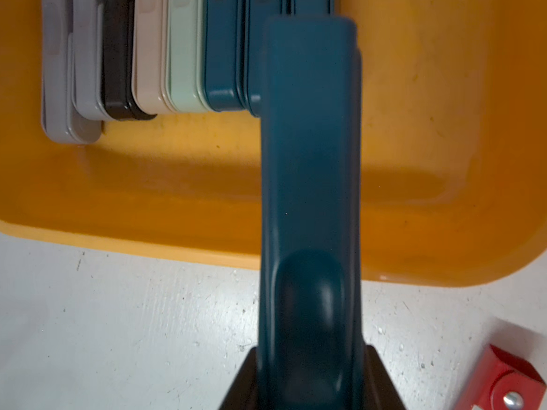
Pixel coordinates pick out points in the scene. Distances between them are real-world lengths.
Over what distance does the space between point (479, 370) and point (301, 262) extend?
17.0 cm

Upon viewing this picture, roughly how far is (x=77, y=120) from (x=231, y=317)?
0.18 metres

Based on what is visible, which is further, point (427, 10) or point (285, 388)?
point (427, 10)

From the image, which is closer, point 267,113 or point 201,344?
point 267,113

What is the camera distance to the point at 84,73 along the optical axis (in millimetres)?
248

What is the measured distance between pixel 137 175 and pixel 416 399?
26.0 centimetres

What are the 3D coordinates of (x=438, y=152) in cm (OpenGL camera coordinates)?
(10.6, 3.1, -18.7)

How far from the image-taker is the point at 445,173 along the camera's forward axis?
18.6 centimetres

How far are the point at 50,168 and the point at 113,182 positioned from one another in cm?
5.0

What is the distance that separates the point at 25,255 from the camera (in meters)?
0.33

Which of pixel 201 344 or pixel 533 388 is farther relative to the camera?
pixel 201 344

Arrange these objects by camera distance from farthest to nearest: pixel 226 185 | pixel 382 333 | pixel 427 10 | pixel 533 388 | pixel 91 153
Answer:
1. pixel 91 153
2. pixel 226 185
3. pixel 382 333
4. pixel 427 10
5. pixel 533 388

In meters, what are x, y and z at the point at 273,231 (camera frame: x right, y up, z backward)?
(0.000, -0.006, -0.081)

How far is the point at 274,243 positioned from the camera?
0.08m

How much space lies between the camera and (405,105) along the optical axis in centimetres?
19.3

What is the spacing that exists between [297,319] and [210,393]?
0.22 metres

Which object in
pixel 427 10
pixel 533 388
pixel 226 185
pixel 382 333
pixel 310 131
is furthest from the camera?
pixel 226 185

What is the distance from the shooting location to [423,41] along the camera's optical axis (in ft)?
0.61

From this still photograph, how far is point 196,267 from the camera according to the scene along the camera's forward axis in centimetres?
26.5

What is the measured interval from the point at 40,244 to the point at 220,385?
0.677ft

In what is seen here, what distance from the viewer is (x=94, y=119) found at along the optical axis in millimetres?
261

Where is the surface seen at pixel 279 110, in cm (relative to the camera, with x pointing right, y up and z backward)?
(0.2, 2.2, -7.7)

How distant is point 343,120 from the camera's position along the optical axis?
7.5cm
